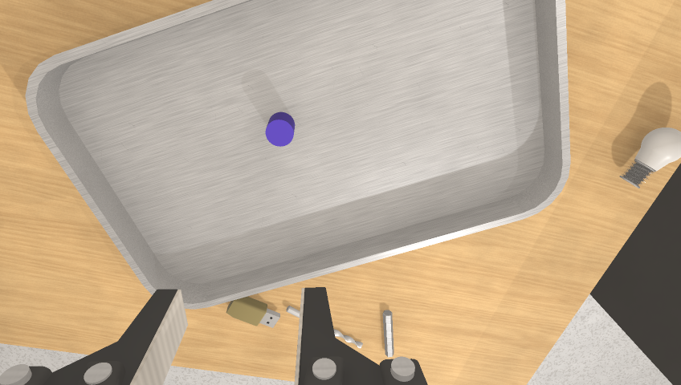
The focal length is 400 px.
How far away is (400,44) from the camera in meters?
0.22

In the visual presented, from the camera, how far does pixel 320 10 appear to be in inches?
8.20

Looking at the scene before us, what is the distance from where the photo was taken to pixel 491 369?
0.35m

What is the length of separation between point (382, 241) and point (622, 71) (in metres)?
0.18

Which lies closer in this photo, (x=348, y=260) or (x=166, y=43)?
(x=166, y=43)

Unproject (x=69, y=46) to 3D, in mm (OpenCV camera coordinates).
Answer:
(-145, -78, 212)

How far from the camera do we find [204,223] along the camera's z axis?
0.858 feet

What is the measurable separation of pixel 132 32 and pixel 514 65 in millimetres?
202

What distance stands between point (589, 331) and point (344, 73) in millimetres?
1409

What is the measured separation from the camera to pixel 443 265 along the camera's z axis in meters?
0.29

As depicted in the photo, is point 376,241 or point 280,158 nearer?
point 280,158

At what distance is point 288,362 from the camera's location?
0.33m

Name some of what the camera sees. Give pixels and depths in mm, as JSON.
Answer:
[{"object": "bulb", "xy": [654, 154], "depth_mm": 243}, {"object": "plug", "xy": [252, 312], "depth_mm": 290}, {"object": "cap", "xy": [280, 129], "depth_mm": 220}, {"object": "tray", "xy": [360, 155], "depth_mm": 246}]

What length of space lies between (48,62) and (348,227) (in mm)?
187

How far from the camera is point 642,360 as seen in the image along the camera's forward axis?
1.35 metres

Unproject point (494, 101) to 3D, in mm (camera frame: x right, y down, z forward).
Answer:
(91, -54, 236)

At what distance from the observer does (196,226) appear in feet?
0.86
